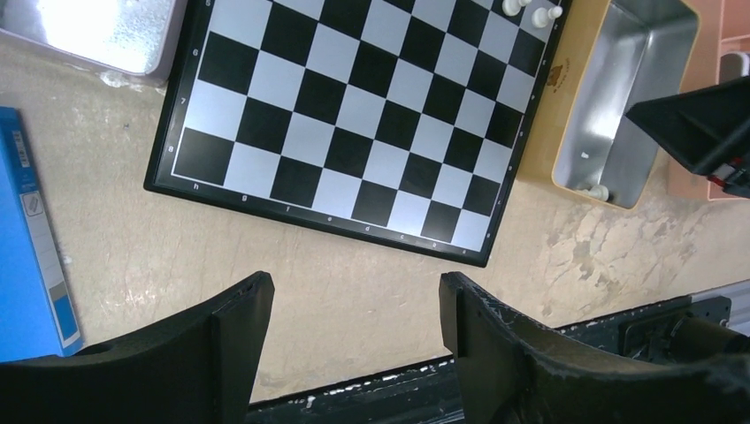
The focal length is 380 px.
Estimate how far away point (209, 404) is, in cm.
9.1
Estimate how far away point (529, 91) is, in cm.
33.1
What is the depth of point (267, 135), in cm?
26.2
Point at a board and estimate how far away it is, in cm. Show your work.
Pixel: (350, 105)
Edge pixels: (178, 56), (526, 136)
Size in the image = √((526 − 178)² + (136 − 56)²) = 357 px
Physical size ≈ 27.6 cm
Distance = focal length × physical size ÷ size in the image = 380 × 27.6 ÷ 357 = 29.4 cm
